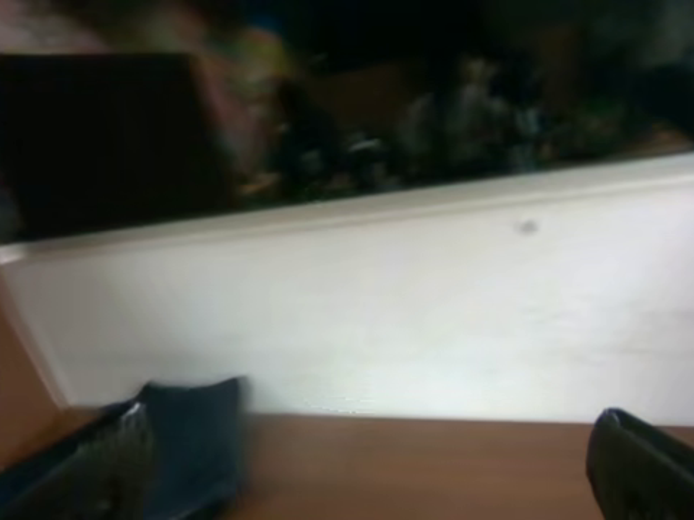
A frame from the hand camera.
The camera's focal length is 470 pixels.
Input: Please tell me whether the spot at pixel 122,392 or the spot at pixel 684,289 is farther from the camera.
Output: The spot at pixel 122,392 is further away.
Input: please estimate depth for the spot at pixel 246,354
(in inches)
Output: Around 35.2 inches.
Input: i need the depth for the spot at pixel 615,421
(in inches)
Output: Estimated at 3.3 inches.
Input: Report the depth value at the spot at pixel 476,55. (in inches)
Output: Depth: 29.5 inches.
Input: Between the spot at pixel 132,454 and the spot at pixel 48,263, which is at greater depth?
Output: the spot at pixel 48,263
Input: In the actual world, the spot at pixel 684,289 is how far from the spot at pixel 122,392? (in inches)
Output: It's about 42.2 inches.
